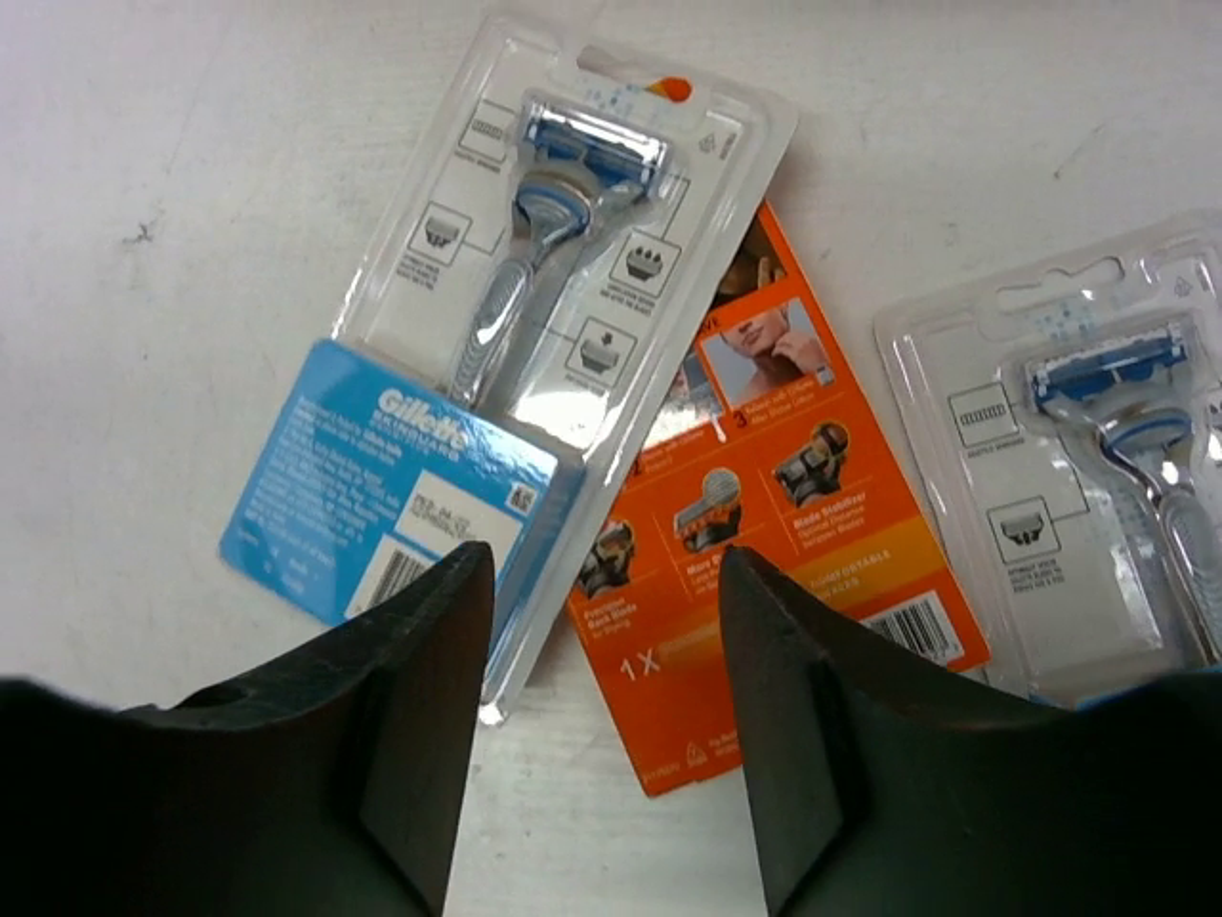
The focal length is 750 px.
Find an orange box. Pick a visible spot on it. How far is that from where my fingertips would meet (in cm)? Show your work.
Where the fingertips would meet: pixel (592, 550), depth ≈ 14.9 cm
Orange box: pixel (766, 453), depth ≈ 20.4 cm
Ahead = object depth - fingertip depth = 20.4 - 14.9 = 5.5 cm
Right of the fingertips ≈ 4.6 cm
Down from the fingertips ≈ -1.9 cm
Total distance = √(ahead² + right² + down²) = √(5.5² + 4.6² + (-1.9)²) = 7.4 cm
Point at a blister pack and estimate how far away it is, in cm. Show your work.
Pixel: (485, 386)
Opposite edges: (355, 275), (650, 419)
Size in the image = √((650 - 355)² + (419 - 275)²) = 328 px
True size ≈ 9.9 cm
Distance = focal length · true size / size in the image = 750 · 9.9 / 328 = 22.6 cm
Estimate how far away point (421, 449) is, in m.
0.20
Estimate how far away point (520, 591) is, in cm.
20.4
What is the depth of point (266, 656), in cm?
24.9
